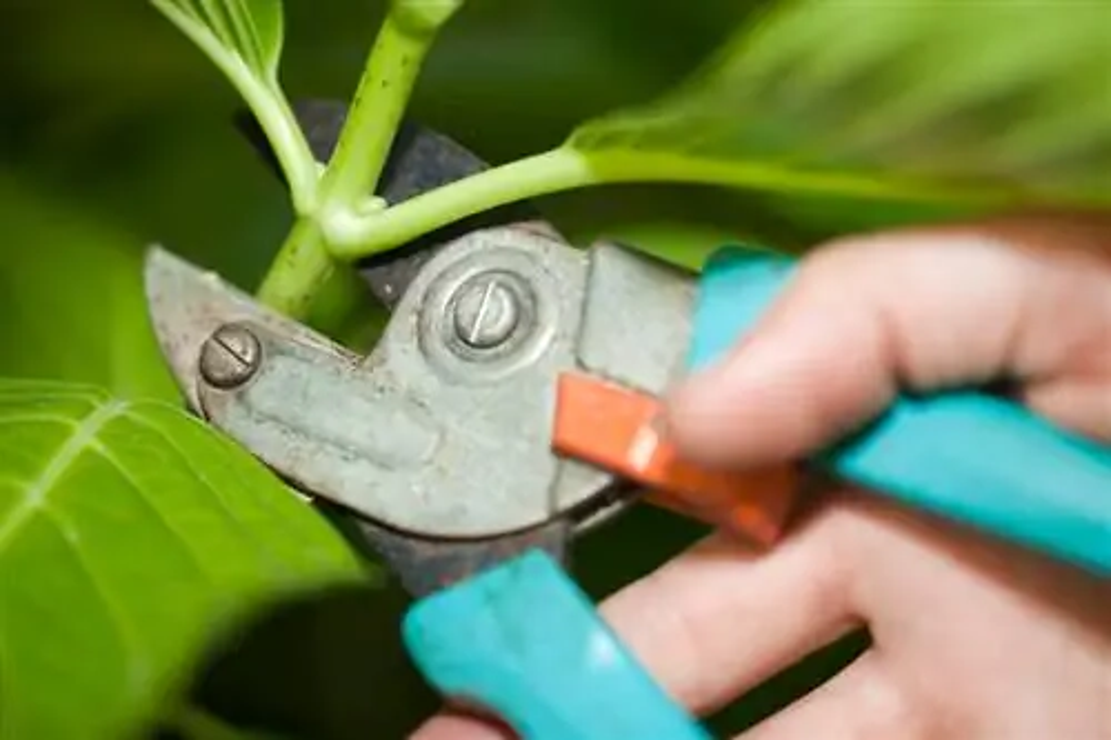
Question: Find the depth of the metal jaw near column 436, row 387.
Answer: 46.1 cm

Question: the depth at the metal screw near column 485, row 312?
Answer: 46.0 cm

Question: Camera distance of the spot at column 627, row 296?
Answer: 45.4 cm

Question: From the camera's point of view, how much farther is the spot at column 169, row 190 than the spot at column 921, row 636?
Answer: 8.8 cm

